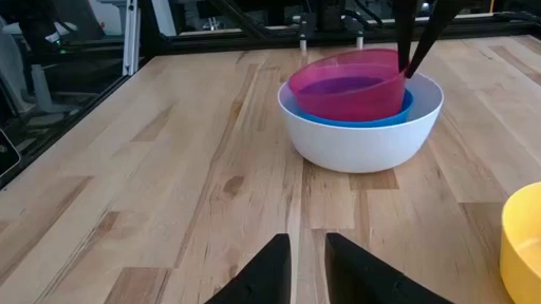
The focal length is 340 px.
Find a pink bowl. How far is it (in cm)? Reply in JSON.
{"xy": [349, 72], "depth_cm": 39.3}
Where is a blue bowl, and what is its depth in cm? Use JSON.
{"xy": [391, 118], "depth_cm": 31.6}
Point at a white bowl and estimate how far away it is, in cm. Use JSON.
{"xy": [343, 149], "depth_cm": 30.5}
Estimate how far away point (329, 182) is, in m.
0.33
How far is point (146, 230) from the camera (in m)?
0.30
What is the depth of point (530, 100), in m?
0.43
